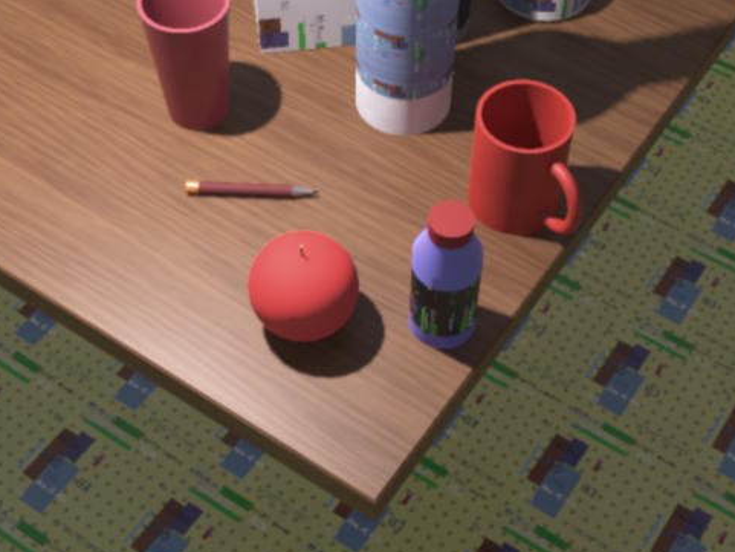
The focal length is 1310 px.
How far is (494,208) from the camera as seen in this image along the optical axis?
3.117 ft

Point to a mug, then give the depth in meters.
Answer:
(518, 176), 0.913 meters

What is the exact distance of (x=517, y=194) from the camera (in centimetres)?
92.9

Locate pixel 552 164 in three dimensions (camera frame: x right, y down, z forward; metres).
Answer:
(0.129, -0.078, 0.903)

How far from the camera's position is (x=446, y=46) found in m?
0.966

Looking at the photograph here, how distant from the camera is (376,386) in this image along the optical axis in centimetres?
89.0

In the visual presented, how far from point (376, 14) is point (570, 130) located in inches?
6.40

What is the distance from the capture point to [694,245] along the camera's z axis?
215.4cm

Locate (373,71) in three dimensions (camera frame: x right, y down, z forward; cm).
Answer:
(0.5, -15.4, 98.0)

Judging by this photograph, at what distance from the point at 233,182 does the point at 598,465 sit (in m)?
1.086

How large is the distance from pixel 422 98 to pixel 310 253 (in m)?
0.191

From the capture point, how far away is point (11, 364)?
2.009m

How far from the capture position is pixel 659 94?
1054 millimetres

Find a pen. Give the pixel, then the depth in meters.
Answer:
(246, 188), 0.980 meters

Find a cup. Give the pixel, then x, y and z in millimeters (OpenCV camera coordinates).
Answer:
(188, 51), at (-129, -162, 945)

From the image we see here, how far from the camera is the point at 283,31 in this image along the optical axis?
1.059 meters
